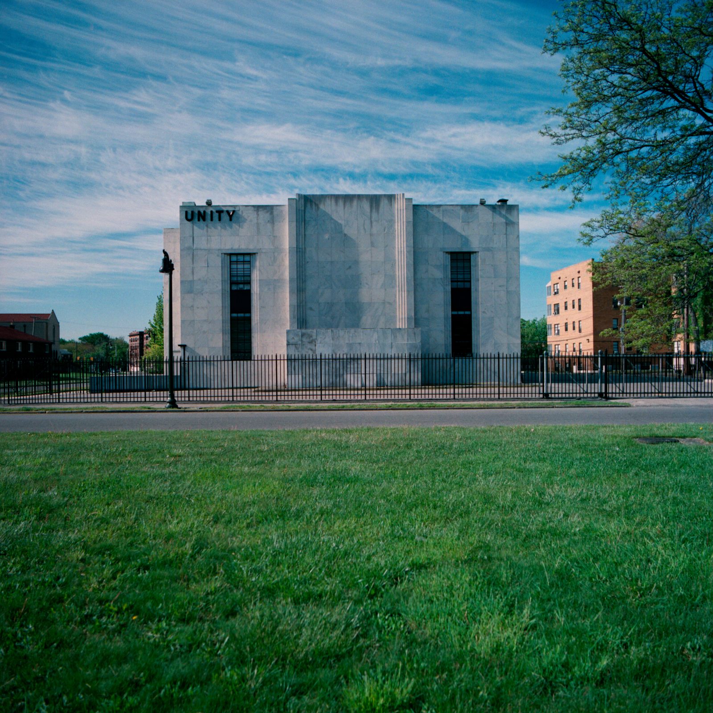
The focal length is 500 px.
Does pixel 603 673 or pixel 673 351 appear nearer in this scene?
pixel 603 673

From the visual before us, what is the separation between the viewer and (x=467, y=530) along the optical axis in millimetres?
4688

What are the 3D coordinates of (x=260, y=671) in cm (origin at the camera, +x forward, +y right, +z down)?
(263, -50, 165)

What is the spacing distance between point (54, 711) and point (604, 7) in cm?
1526

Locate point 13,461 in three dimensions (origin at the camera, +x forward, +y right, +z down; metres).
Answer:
(7.88, -5.37, 1.65)

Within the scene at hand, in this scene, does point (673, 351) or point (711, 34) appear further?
point (673, 351)

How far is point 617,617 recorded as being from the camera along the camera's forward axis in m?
3.16

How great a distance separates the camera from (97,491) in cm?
606

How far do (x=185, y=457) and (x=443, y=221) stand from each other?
33562mm

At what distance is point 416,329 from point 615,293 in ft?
155

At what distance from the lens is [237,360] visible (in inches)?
1334

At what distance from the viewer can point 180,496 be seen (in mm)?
5848

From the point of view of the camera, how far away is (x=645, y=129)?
12.9 meters

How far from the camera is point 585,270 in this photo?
70.2m

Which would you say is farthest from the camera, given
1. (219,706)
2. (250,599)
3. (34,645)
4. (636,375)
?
(636,375)

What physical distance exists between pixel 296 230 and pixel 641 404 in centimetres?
2559

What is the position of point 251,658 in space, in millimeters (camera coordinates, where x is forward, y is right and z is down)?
(2748, -576, 1652)

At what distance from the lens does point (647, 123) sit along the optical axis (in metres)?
12.8

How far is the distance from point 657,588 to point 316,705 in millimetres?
2589

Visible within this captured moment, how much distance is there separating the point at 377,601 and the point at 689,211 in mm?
15046

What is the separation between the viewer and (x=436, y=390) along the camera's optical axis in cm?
2972

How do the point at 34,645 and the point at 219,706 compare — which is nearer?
the point at 219,706

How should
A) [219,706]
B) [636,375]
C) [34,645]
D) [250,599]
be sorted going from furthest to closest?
[636,375] → [250,599] → [34,645] → [219,706]
